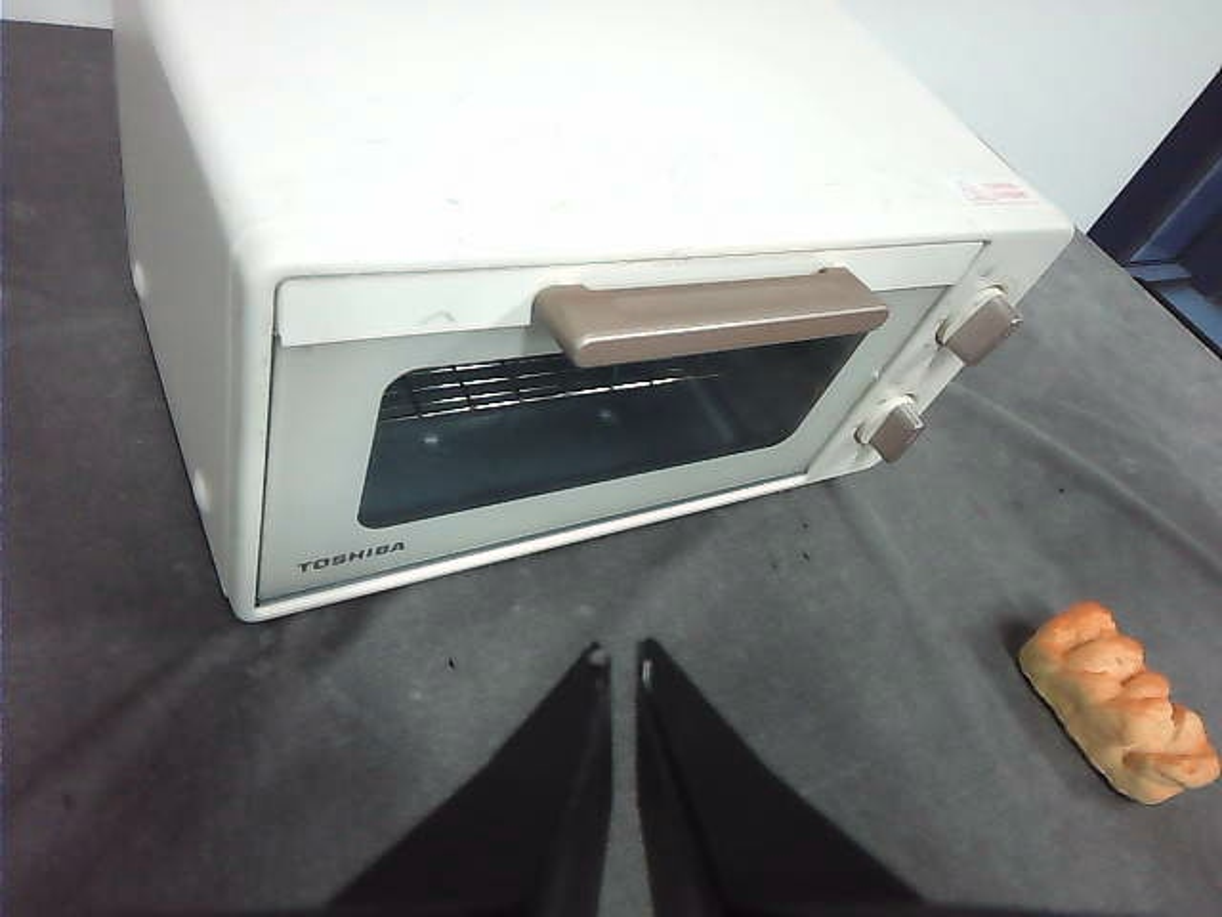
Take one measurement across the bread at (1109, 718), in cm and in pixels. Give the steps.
Actual span ≈ 5.6 cm
Edges: (1077, 745), (1161, 675)
Span in pixels = √((1161 − 1077)² + (745 − 675)²) = 109 px
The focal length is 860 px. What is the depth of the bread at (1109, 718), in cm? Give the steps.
Distance from the camera = focal length × actual span / span in pixels = 860 × 5.6 / 109 = 44.2 cm
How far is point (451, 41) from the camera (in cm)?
30.8
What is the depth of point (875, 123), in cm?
39.0
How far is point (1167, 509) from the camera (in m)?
0.654
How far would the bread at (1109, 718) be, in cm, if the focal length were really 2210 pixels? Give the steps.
Distance from the camera = focal length × actual span / span in pixels = 2210 × 5.6 / 109 = 113.5 cm
